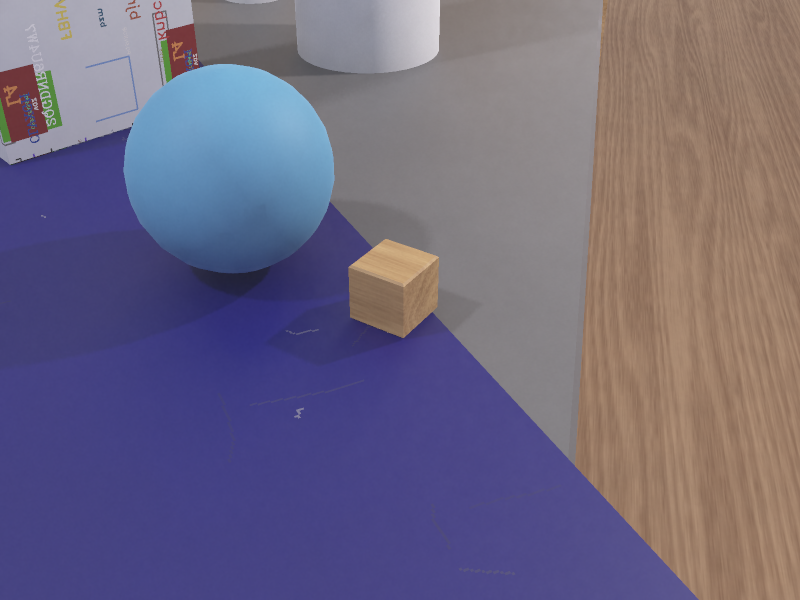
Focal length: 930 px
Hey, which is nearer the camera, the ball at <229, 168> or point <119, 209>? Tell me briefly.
That's the ball at <229, 168>.
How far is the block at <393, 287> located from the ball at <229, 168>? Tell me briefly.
Straight line: 59 millimeters.
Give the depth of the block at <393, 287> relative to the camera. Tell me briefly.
Approximately 273 millimeters.
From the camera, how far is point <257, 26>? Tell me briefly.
I'd say 530 millimeters.
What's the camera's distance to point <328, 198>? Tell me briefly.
299 millimeters from the camera.
